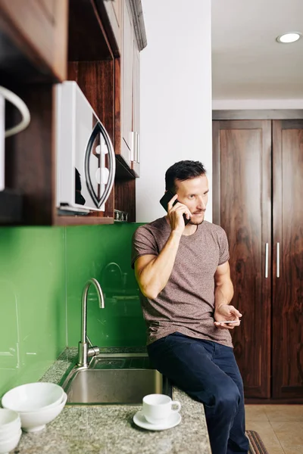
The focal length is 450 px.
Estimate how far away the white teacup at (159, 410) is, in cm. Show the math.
Endpoints: (142, 408), (180, 408)
Real size ≈ 11.1 cm
Size in the image = 180 − 142 = 38 px
Distance from the camera = focal length × real size / size in the image = 450 × 11.1 / 38 = 131.4 cm
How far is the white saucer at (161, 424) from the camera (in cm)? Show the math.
Endpoints: (132, 420), (181, 421)
Real size ≈ 14.2 cm
Size in the image = √((181 − 132)² + (421 − 420)²) = 49 px
Distance from the camera = focal length × real size / size in the image = 450 × 14.2 / 49 = 130.4 cm
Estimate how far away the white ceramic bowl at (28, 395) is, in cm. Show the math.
Endpoints: (1, 402), (64, 391)
Real size ≈ 19.5 cm
Size in the image = √((64 − 1)² + (402 − 391)²) = 64 px
Distance from the camera = focal length × real size / size in the image = 450 × 19.5 / 64 = 137.1 cm
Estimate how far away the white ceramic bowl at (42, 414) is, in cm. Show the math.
Endpoints: (21, 424), (66, 403)
Real size ≈ 13.4 cm
Size in the image = √((66 − 21)² + (424 − 403)²) = 50 px
Distance from the camera = focal length × real size / size in the image = 450 × 13.4 / 50 = 120.6 cm
